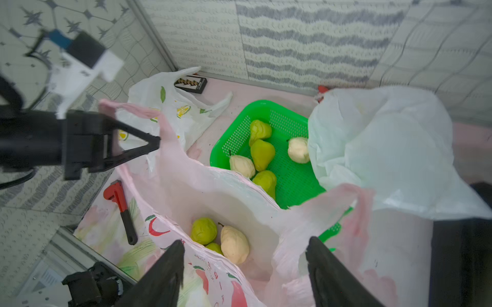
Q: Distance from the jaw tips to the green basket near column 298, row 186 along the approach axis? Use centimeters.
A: About 34.3 centimeters.
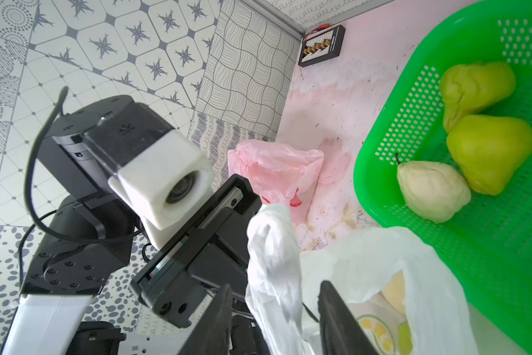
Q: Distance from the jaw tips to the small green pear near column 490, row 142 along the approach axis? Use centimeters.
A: About 16.6 centimeters.
